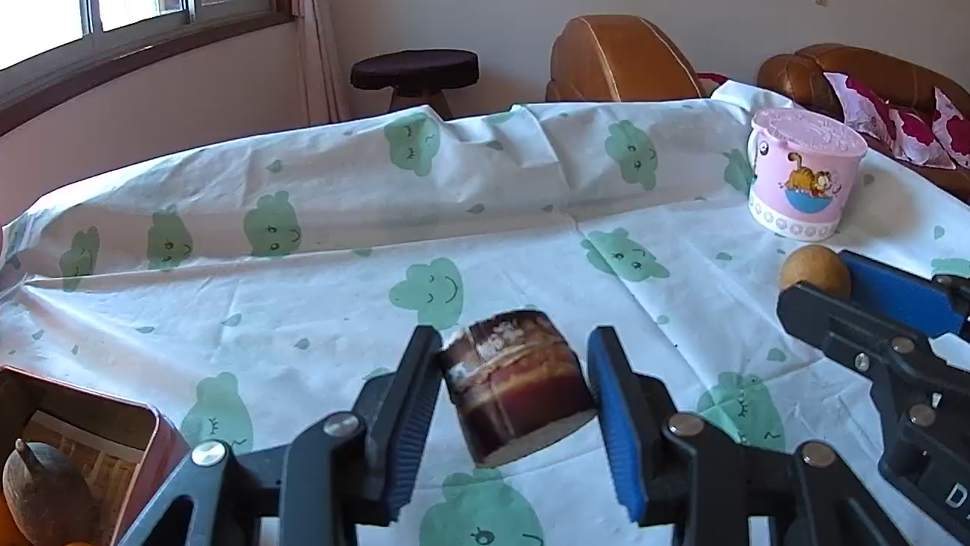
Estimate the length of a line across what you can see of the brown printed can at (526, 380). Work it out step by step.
Real size ≈ 3.1 cm
Endpoints: (455, 405), (579, 362)
Size in pixels = √((579 - 455)² + (405 - 362)²) = 131 px
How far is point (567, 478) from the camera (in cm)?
15.8
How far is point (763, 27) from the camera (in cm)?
214.1
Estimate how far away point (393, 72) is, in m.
1.82
